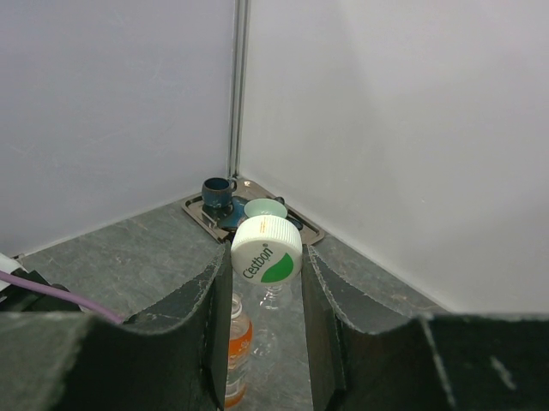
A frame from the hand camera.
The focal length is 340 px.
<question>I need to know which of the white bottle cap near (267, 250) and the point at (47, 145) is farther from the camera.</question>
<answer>The point at (47, 145), it's more distant.</answer>
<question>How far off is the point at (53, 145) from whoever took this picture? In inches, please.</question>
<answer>Somewhere near 28.7 in.</answer>
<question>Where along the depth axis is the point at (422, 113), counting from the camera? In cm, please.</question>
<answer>Close to 66.7 cm.</answer>
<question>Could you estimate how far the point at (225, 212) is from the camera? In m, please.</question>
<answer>It's roughly 0.937 m from the lens.</answer>
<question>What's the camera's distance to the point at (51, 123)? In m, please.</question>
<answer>0.708 m or so.</answer>
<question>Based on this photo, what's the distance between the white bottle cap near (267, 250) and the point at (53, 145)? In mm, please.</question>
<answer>Just about 781 mm.</answer>
